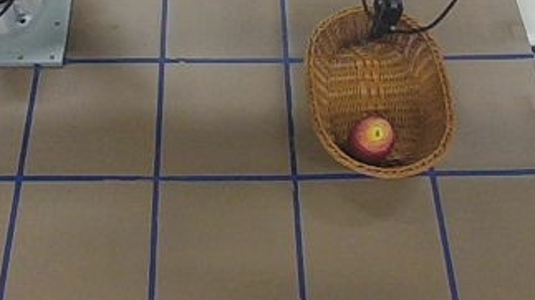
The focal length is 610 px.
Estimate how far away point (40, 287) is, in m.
0.97
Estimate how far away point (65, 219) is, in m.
1.03
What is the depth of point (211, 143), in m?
1.10
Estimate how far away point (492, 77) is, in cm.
115.5
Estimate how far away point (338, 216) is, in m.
1.03
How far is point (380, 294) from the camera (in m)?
0.96
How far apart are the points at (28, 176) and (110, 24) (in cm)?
34.3
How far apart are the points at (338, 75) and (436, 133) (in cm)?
20.4
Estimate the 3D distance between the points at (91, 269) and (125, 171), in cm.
17.3
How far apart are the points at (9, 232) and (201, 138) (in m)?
0.36
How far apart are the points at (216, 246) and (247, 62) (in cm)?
36.2
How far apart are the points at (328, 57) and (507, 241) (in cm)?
43.5
